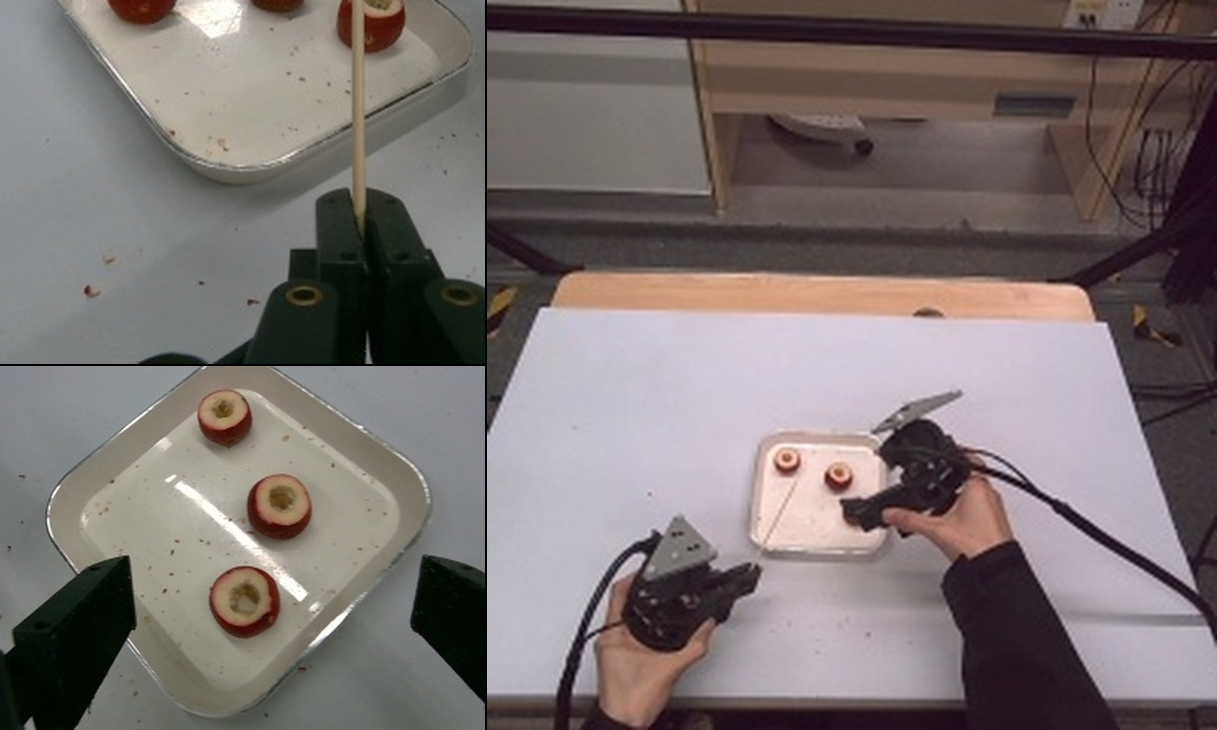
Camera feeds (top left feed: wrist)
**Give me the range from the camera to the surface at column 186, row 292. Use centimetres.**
13.4 centimetres

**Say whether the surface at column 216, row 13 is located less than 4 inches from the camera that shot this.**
no

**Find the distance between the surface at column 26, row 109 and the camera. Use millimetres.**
174 millimetres

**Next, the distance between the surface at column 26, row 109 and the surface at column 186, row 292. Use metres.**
0.094 metres

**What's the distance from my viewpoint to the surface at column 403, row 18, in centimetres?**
19.1 centimetres

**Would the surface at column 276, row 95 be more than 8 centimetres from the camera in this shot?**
yes

